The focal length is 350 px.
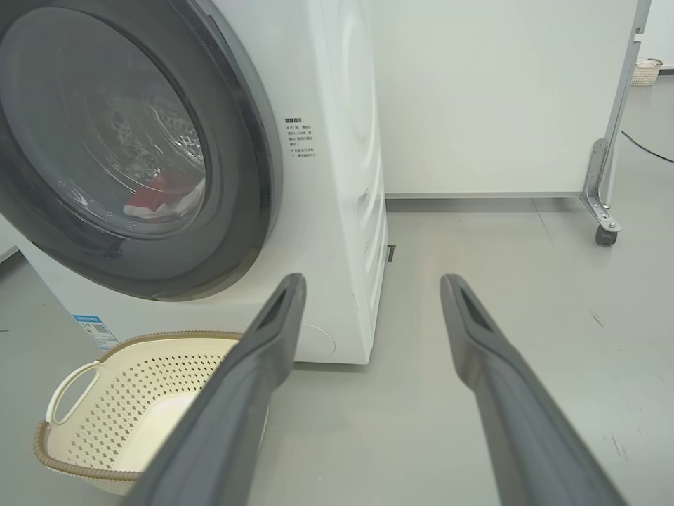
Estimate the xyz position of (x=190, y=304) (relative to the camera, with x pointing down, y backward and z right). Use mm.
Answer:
(91, -610, -255)

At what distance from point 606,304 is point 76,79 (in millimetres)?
951

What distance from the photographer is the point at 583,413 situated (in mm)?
472

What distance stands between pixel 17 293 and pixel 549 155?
1.65m

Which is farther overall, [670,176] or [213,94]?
[670,176]

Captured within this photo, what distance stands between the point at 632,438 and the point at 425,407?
11.57 inches

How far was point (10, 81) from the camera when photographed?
0.44 metres

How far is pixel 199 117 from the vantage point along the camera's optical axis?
0.39m

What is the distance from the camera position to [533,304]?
2.243ft

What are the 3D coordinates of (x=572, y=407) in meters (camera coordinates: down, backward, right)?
(0.237, -0.484, 0.363)

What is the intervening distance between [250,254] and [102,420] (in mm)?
391

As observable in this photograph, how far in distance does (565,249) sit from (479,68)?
496 millimetres

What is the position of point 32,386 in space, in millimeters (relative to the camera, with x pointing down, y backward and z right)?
(288, -740, -661)

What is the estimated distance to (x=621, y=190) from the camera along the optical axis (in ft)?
3.37

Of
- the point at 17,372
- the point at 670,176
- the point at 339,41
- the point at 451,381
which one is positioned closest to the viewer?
the point at 339,41

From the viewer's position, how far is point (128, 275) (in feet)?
1.76

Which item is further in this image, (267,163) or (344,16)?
(344,16)

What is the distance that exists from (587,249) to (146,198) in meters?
0.95

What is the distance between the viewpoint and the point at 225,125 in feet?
1.26

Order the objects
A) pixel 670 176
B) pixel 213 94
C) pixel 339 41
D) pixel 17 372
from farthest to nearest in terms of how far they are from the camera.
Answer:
1. pixel 670 176
2. pixel 17 372
3. pixel 339 41
4. pixel 213 94

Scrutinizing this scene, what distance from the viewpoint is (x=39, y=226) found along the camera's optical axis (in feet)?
1.75

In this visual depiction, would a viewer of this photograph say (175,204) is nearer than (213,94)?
No

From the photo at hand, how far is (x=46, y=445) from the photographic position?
0.44m
